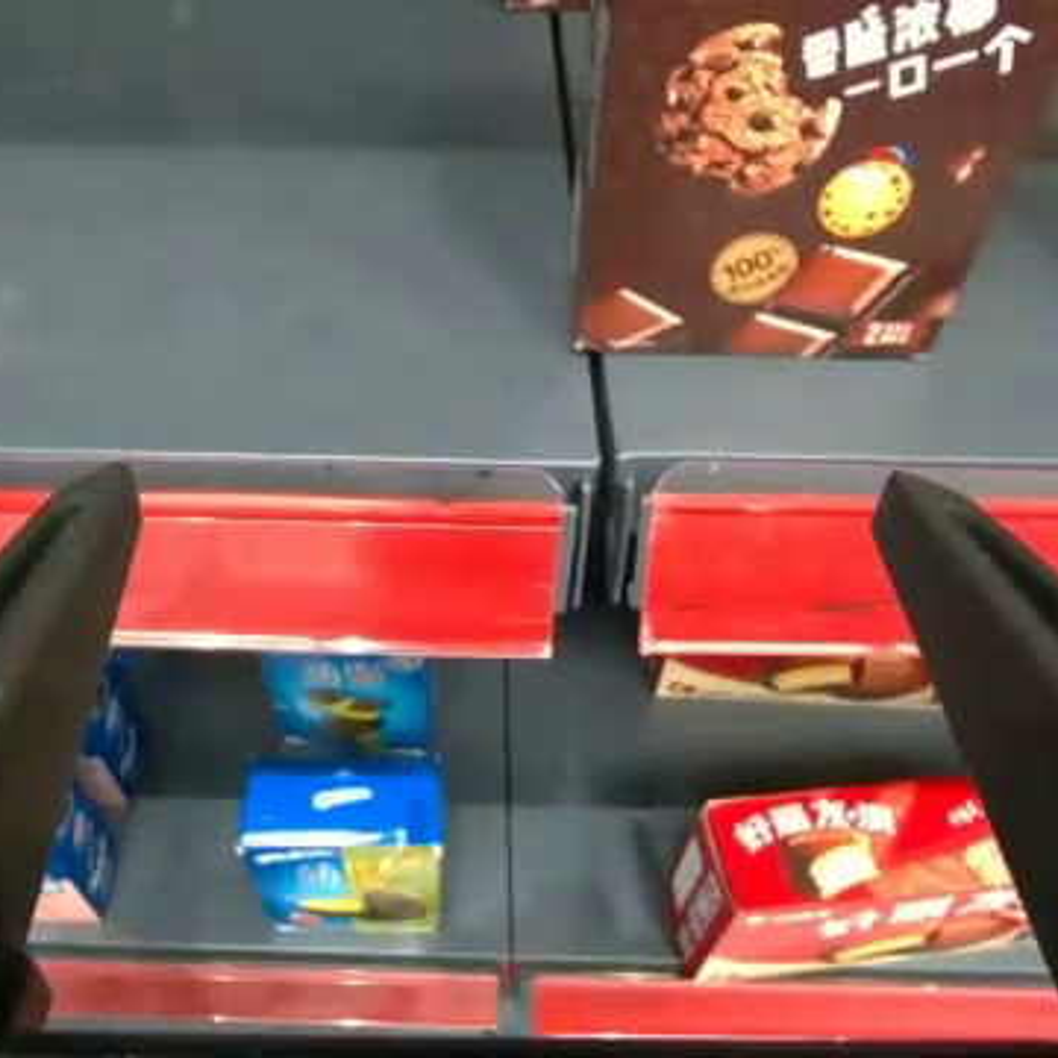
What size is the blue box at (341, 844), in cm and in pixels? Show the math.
Physical span ≈ 9.4 cm
Opposite edges: (239, 844), (442, 844)
Span in pixels = 442 − 239 = 203 px
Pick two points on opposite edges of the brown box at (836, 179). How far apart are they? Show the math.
Physical span ≈ 9.3 cm
Opposite edges: (589, 179), (1006, 179)
Span in pixels = 1006 − 589 = 417 px
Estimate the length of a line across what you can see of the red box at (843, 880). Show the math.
Physical span ≈ 8.7 cm
Opposite edges: (831, 787), (855, 962)
Span in pixels = √((855 − 831)² + (962 − 787)²) = 177 px
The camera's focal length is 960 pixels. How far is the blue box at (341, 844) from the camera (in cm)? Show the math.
Depth = focal length × physical span ÷ span in pixels = 960 × 9.4 ÷ 203 = 44.5 cm
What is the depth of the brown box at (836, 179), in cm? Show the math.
Depth = focal length × physical span ÷ span in pixels = 960 × 9.3 ÷ 417 = 21.4 cm
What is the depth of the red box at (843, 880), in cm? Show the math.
Depth = focal length × physical span ÷ span in pixels = 960 × 8.7 ÷ 177 = 47.2 cm
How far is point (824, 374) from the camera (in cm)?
24.4
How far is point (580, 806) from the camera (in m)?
0.540
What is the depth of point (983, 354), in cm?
24.8
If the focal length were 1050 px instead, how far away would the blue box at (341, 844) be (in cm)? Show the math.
Depth = focal length × physical span ÷ span in pixels = 1050 × 9.4 ÷ 203 = 48.6 cm
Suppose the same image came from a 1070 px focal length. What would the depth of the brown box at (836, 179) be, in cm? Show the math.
Depth = focal length × physical span ÷ span in pixels = 1070 × 9.3 ÷ 417 = 23.9 cm
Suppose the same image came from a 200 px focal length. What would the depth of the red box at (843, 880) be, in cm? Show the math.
Depth = focal length × physical span ÷ span in pixels = 200 × 8.7 ÷ 177 = 9.8 cm
